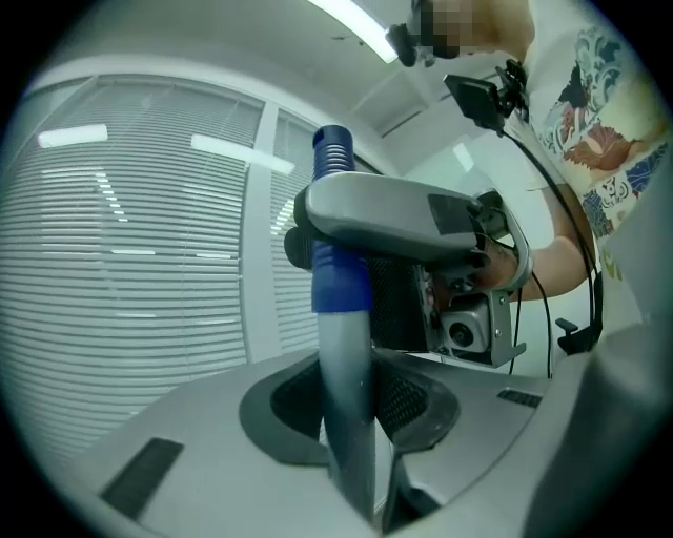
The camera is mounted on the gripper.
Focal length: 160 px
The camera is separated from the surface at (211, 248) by 374mm.
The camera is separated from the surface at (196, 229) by 352mm.
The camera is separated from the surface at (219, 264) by 379mm.
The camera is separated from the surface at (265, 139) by 603mm.
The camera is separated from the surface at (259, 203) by 507mm.
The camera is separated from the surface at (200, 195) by 375mm.
